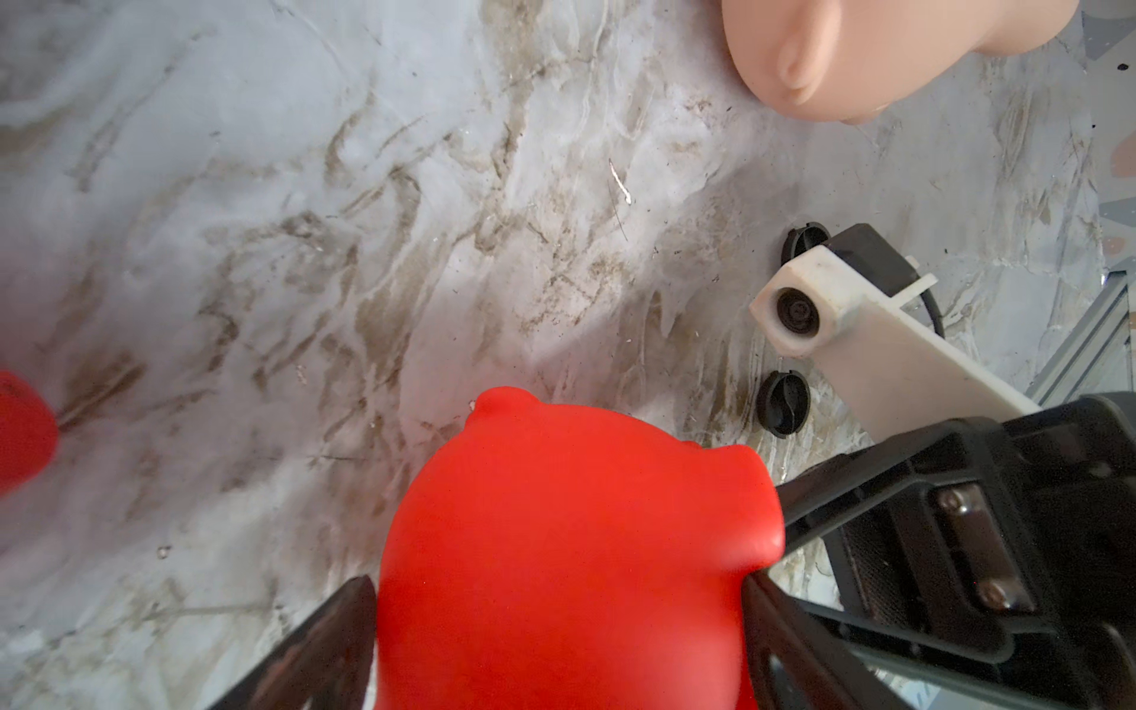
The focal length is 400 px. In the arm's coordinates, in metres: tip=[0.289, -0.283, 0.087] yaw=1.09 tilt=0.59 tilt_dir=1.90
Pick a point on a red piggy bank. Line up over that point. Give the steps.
Red piggy bank: pixel (577, 541)
Spot straight below the gripper: (561, 595)
Error right in the image ≈ -0.002 m
Error up in the image ≈ 0.018 m
Image right, in the arm's axes = (cos(yaw), sin(yaw)) = (cos(1.09), sin(1.09)) = (0.462, 0.887)
Image up, in the arm's axes = (-sin(yaw), cos(yaw)) = (-0.887, 0.462)
Move = error right × image right + error up × image up = -0.002 × (0.462, 0.887) + 0.018 × (-0.887, 0.462) = (-0.017, 0.007) m
New position = tip + move = (0.289, -0.283) + (-0.017, 0.007) = (0.272, -0.276) m
Length of the move = √((-0.017)² + 0.007²) = 0.018 m
Lined up before the move (within 0.02 m)? 0.018 < 0.02, so yes
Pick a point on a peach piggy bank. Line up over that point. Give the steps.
Peach piggy bank: pixel (826, 57)
Spot straight below the gripper: (561, 595)
Error right in the image ≈ 0.108 m
Error up in the image ≈ 0.150 m
Image right, in the arm's axes = (cos(yaw), sin(yaw)) = (cos(1.09), sin(1.09)) = (0.462, 0.887)
Image up, in the arm's axes = (-sin(yaw), cos(yaw)) = (-0.887, 0.462)
Move = error right × image right + error up × image up = 0.108 × (0.462, 0.887) + 0.150 × (-0.887, 0.462) = (-0.083, 0.165) m
New position = tip + move = (0.289, -0.283) + (-0.083, 0.165) = (0.206, -0.118) m
Length of the move = √((-0.083)² + 0.165²) = 0.185 m
Lined up before the move (within 0.02 m)? 0.185 ≥ 0.02, so no
